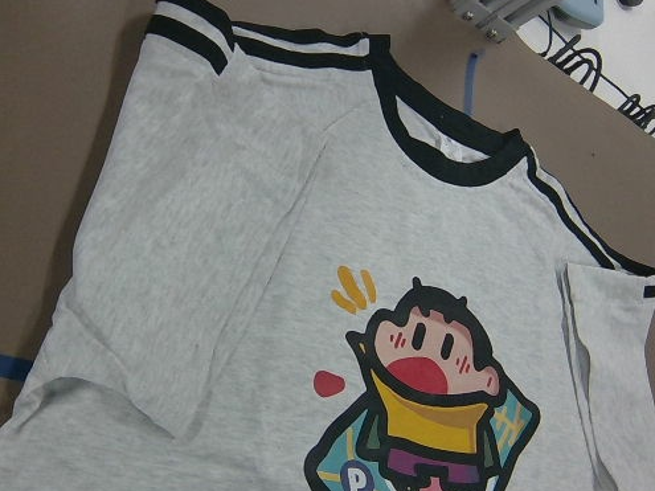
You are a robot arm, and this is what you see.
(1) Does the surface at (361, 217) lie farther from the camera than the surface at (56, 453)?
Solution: Yes.
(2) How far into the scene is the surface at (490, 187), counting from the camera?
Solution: 52.4 centimetres.
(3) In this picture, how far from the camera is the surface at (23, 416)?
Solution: 27.0 centimetres.
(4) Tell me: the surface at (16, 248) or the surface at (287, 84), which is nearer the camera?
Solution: The surface at (16, 248).
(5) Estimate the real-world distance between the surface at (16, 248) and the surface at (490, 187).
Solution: 37.2 centimetres.
